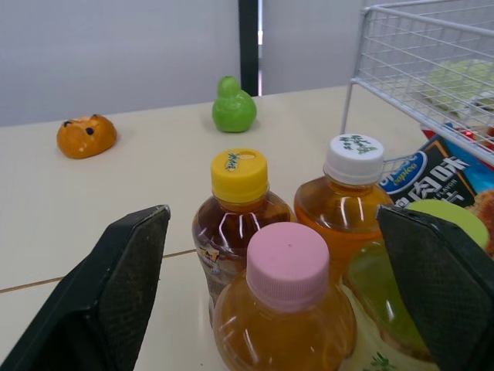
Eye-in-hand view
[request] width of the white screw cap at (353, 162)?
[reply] 3.0 cm
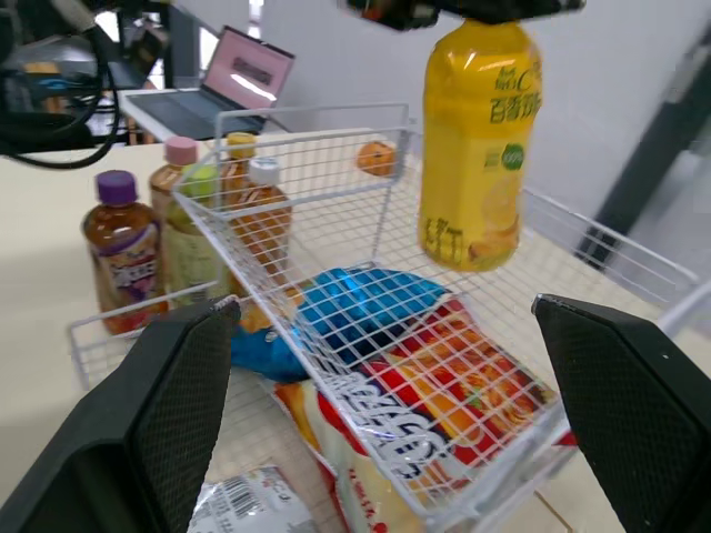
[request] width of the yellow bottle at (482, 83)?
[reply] 5.6 cm
